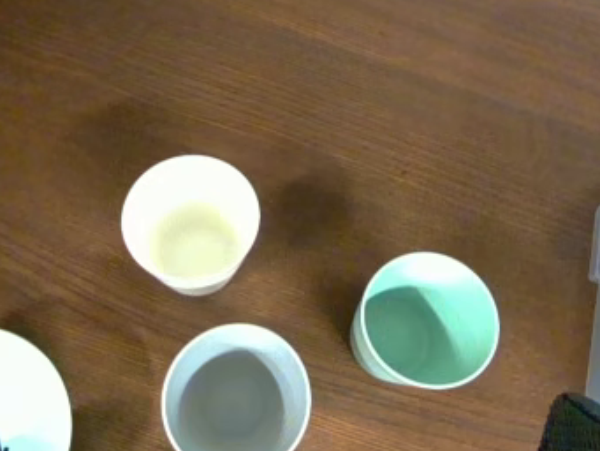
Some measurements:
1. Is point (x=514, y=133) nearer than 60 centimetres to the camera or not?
Yes
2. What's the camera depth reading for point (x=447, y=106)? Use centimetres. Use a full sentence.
Point (x=447, y=106) is at a depth of 47 centimetres.
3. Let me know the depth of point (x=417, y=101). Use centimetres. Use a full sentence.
The camera's distance to point (x=417, y=101) comes out to 47 centimetres.
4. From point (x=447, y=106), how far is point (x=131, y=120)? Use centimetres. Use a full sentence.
A string stretched from point (x=447, y=106) to point (x=131, y=120) would measure 25 centimetres.
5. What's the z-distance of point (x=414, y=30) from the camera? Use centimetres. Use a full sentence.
The camera's distance to point (x=414, y=30) comes out to 49 centimetres.
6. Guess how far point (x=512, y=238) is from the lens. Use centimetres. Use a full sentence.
Seen from the camera, point (x=512, y=238) lies at a depth of 44 centimetres.
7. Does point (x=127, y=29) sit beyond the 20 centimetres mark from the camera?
Yes
